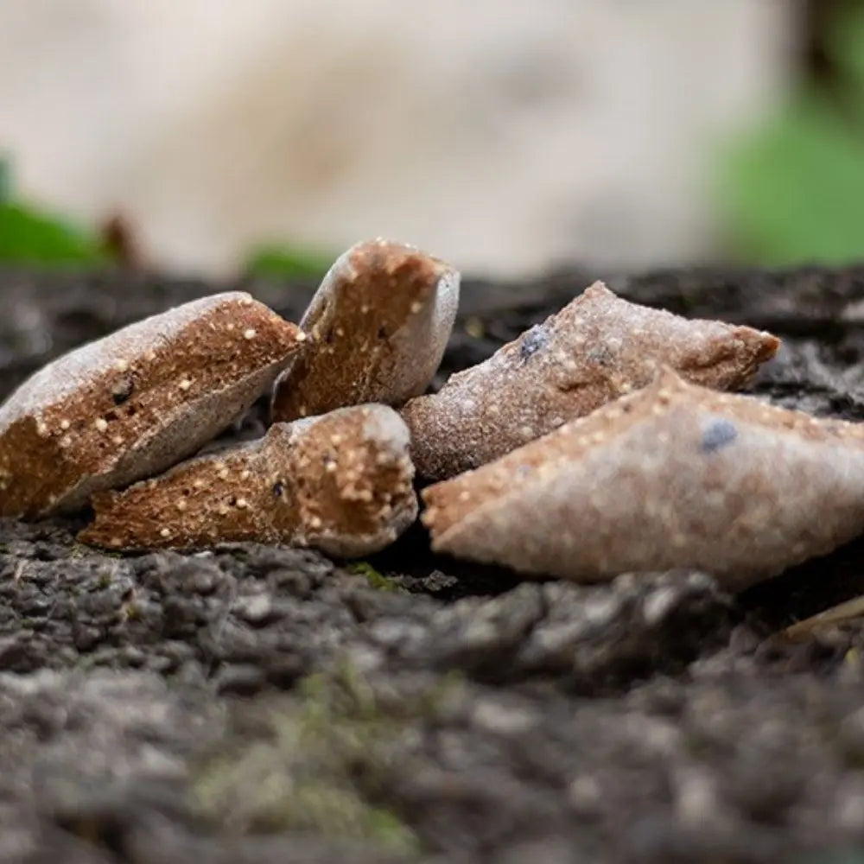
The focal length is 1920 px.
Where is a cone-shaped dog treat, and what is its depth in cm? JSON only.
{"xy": [570, 376], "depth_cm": 15.3}
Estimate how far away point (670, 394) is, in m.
0.143
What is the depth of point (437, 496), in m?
0.144
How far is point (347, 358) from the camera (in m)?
0.154
